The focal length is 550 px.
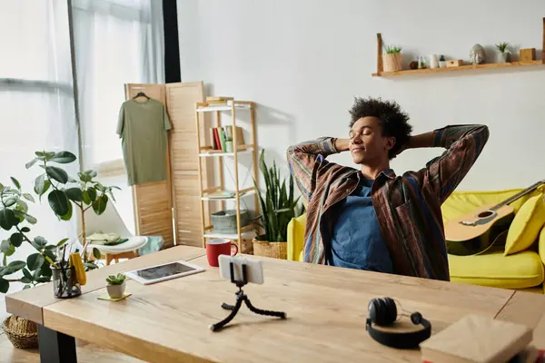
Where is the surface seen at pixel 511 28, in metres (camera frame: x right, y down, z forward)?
(1.57, -1.01, 3.65)

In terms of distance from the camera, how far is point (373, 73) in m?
4.19

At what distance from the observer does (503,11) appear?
3654 mm

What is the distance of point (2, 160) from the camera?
149 inches

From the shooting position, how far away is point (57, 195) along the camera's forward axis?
10.3ft

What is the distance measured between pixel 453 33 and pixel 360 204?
2.29m

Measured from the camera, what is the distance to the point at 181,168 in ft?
16.9

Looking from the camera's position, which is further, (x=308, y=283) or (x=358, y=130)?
(x=358, y=130)

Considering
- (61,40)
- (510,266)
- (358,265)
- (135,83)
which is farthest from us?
(135,83)

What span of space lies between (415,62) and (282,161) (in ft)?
4.56

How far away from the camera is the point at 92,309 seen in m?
1.46

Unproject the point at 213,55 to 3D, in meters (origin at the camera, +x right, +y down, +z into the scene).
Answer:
(-0.53, -1.13, 5.00)

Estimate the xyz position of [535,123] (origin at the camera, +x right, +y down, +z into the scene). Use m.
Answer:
(1.73, -0.38, 3.65)

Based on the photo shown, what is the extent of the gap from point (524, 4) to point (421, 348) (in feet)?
10.8

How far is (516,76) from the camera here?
368cm

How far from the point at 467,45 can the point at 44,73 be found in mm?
3058

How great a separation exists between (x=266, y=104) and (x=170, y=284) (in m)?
3.25

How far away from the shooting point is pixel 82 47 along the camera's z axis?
4.50m

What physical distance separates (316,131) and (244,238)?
1193 mm

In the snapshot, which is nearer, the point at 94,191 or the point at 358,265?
the point at 358,265

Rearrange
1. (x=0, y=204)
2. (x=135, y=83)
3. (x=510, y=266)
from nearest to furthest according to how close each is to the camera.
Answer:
(x=510, y=266), (x=0, y=204), (x=135, y=83)

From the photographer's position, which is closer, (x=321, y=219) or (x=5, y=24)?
(x=321, y=219)

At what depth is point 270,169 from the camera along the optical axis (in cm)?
446
